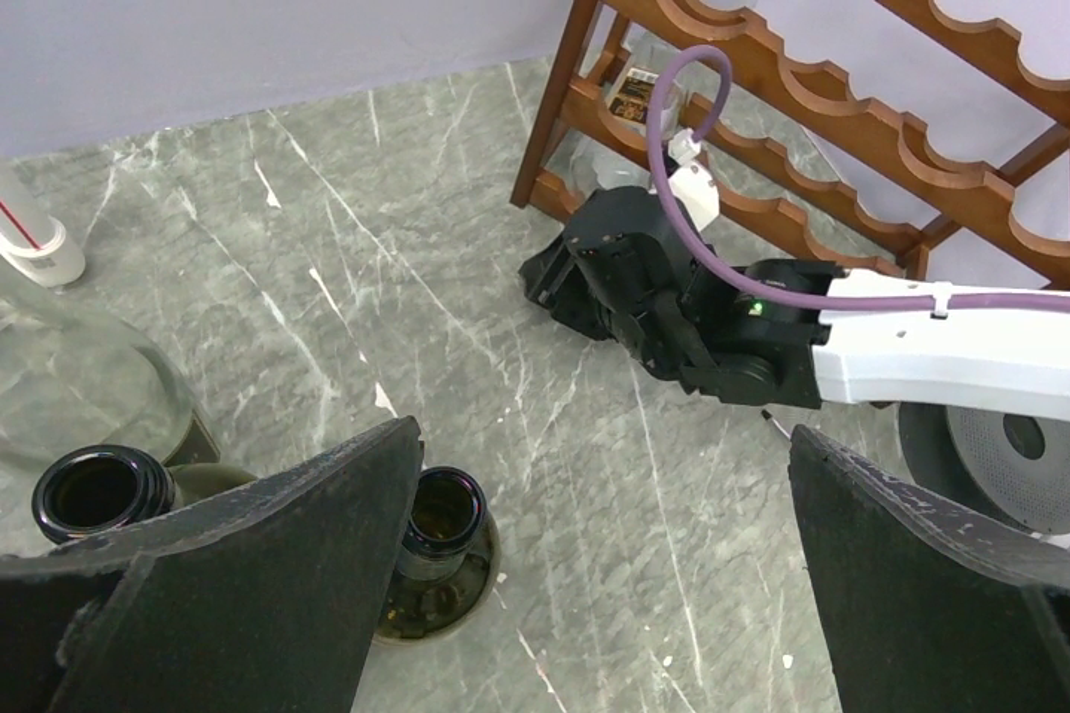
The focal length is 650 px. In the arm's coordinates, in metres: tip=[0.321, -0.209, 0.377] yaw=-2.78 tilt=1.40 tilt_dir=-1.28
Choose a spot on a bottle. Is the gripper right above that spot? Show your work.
Bottle: pixel (107, 487)
Spot straight below the gripper: (484, 569)
Gap right in the picture ~ -0.118 m
Gap up in the picture ~ -0.004 m
Picture right, in the arm's axes = (cos(yaw), sin(yaw)) = (cos(-2.78), sin(-2.78)) = (-0.935, -0.354)
Picture up, in the arm's axes = (-sin(yaw), cos(yaw)) = (0.354, -0.935)
Move = gap right * picture right + gap up * picture up = -0.118 * (-0.935, -0.354) + (-0.004) * (0.354, -0.935) = (0.109, 0.046) m
Target = tip + move = (0.321, -0.209) + (0.109, 0.046) = (0.430, -0.163) m
Length of the move = sqrt(0.109**2 + 0.046**2) = 0.118 m
Lined up (within 0.02 m)? 0.118 >= 0.02, so no
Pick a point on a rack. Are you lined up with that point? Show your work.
Rack: pixel (878, 133)
Spot straight below the gripper: (484, 569)
Gap right in the picture ~ 0.200 m
Gap up in the picture ~ 0.262 m
Picture right, in the arm's axes = (cos(yaw), sin(yaw)) = (cos(-2.78), sin(-2.78)) = (-0.935, -0.354)
Picture up, in the arm's axes = (-sin(yaw), cos(yaw)) = (0.354, -0.935)
Move = gap right * picture right + gap up * picture up = 0.200 * (-0.935, -0.354) + 0.262 * (0.354, -0.935) = (-0.094, -0.316) m
Target = tip + move = (0.321, -0.209) + (-0.094, -0.316) = (0.227, -0.525) m
Length of the move = sqrt((-0.094)**2 + (-0.316)**2) = 0.330 m
Lined up (within 0.02 m)? 0.330 >= 0.02, so no
